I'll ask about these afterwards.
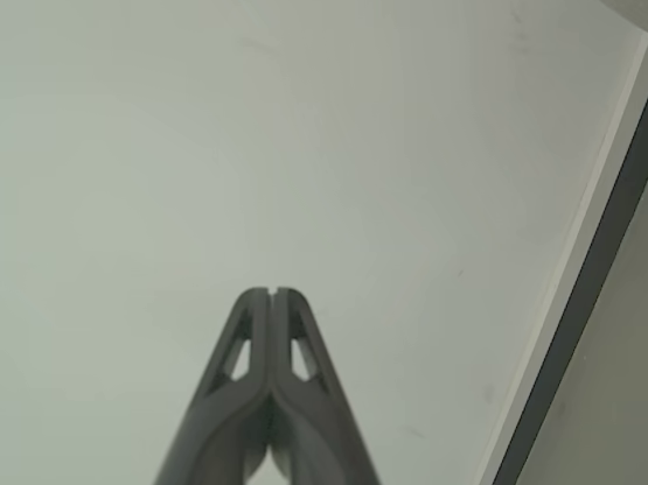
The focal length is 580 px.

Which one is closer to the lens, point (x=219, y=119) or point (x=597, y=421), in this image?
point (x=219, y=119)

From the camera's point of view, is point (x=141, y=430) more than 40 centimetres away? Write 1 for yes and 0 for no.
1

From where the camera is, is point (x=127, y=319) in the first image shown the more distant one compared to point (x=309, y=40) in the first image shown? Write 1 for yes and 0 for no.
1

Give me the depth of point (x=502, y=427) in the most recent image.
83.8 centimetres

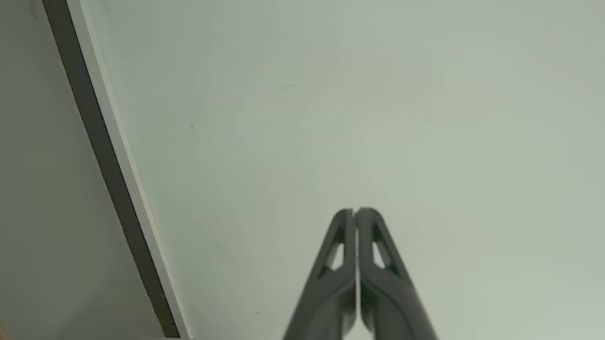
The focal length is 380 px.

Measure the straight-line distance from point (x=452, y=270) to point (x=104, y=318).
72.3 centimetres

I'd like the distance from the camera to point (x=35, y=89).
62.6 centimetres

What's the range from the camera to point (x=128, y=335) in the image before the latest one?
70.6 centimetres

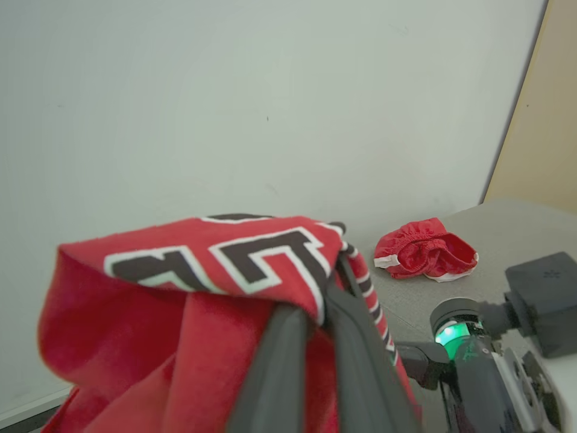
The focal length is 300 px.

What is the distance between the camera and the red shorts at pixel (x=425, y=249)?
51.9 centimetres

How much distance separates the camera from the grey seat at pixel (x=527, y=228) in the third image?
73.1 centimetres

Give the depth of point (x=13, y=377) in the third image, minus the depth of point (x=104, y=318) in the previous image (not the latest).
-24.4 centimetres

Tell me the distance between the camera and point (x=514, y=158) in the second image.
63.1 centimetres

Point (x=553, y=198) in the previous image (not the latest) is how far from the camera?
65.3 centimetres

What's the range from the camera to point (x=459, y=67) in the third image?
101.0 centimetres

